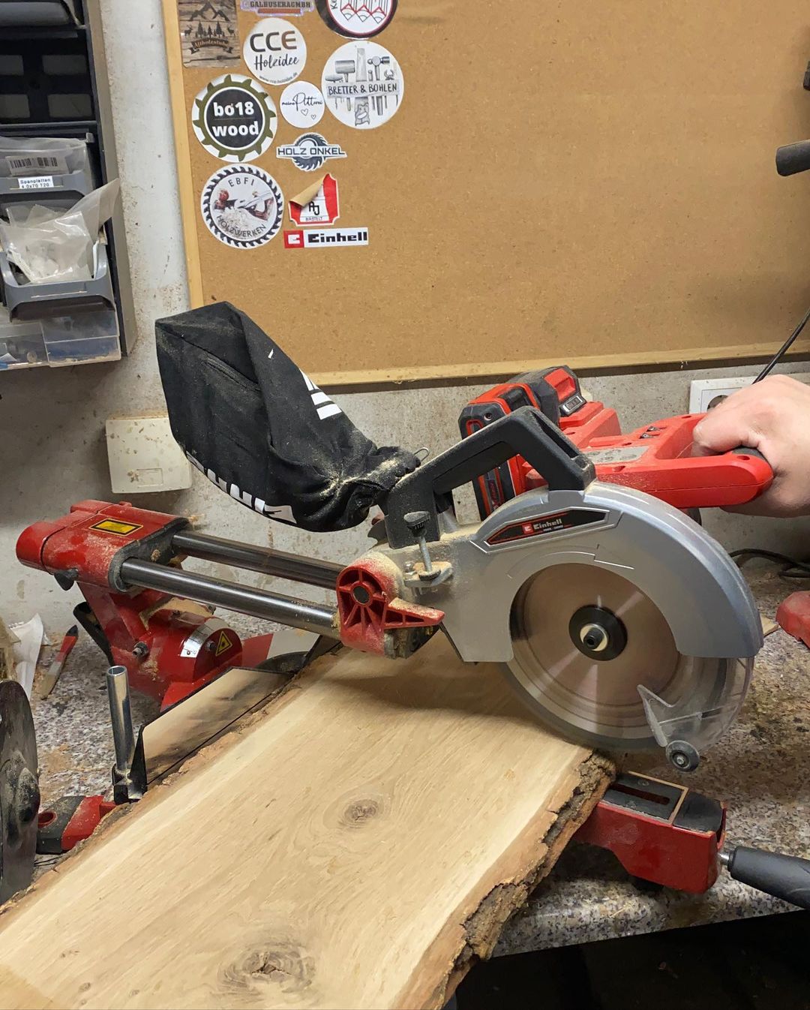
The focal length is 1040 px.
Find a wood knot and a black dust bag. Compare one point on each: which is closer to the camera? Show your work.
Wood knot: at (271, 969), depth ≈ 71.0 cm
Black dust bag: at (268, 423), depth ≈ 93.1 cm
Compare the depths: 71.0 < 93.1
Answer: wood knot
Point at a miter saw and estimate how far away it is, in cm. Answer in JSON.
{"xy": [482, 584], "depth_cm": 87.9}
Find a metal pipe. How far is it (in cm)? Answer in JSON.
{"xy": [232, 597], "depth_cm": 102.4}
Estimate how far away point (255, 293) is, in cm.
131.8
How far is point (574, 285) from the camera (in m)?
1.370
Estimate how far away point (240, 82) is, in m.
1.238
